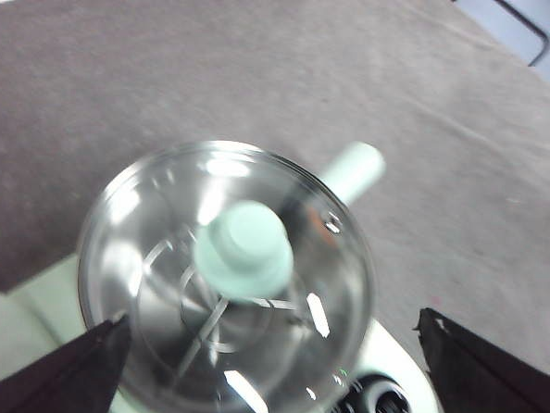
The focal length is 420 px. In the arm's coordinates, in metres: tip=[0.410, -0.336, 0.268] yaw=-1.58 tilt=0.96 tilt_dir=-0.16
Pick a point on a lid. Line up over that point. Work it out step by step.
Lid: pixel (234, 261)
Going straight down, the gripper lands at: (233, 398)
Error right in the image ~ -0.009 m
Error up in the image ~ 0.048 m
Image right, in the arm's axes = (cos(yaw), sin(yaw)) = (cos(-1.58), sin(-1.58)) = (-0.009, -1.000)
Image up, in the arm's axes = (-sin(yaw), cos(yaw)) = (1.000, -0.009)
Move = error right * image right + error up * image up = -0.009 * (-0.009, -1.000) + 0.048 * (1.000, -0.009) = (0.048, 0.009) m
Goal = tip + move = (0.410, -0.336) + (0.048, 0.009) = (0.458, -0.327) m
Length of the move = sqrt(0.048**2 + 0.009**2) = 0.049 m
Lined up before the move (within 0.02 m)? 0.049 >= 0.02, so no
